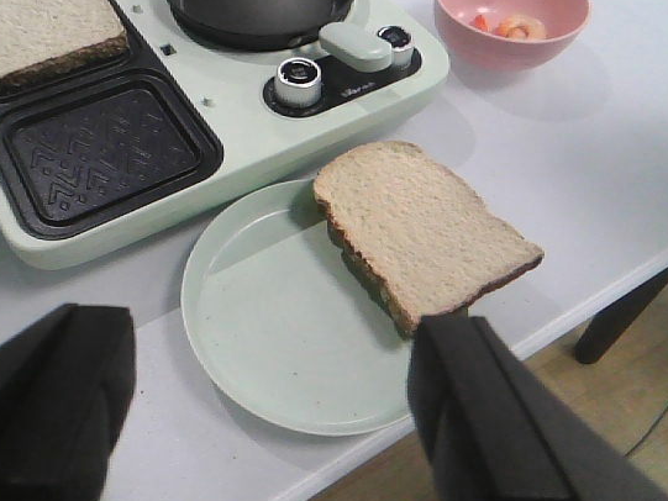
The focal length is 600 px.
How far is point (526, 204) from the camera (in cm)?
46.7
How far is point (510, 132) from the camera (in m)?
0.511
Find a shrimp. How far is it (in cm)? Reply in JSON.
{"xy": [520, 26], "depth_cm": 55.9}
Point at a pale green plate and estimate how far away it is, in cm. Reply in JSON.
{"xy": [287, 331], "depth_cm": 38.9}
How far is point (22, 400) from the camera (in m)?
0.085
